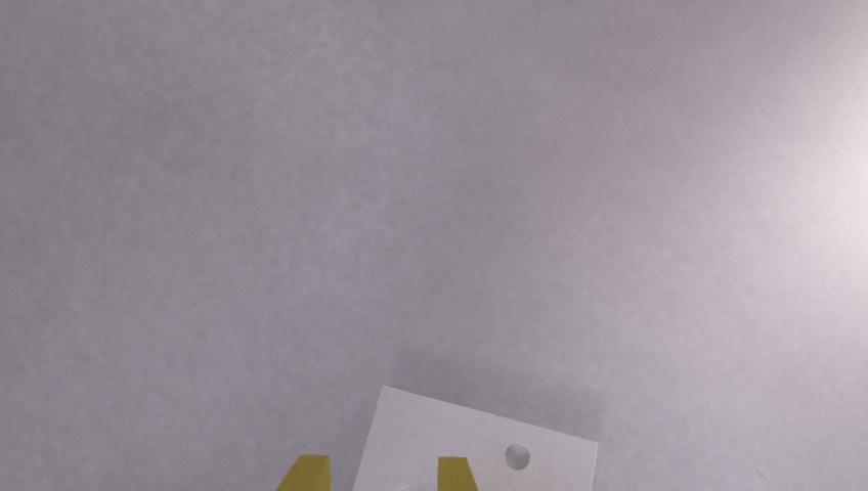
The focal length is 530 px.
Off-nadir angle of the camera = 24°
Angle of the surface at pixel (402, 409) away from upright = 90°
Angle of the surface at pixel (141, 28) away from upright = 90°
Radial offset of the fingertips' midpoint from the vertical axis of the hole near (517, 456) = 2.7 cm
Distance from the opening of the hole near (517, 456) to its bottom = 0.4 cm
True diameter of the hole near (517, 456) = 1.0 cm
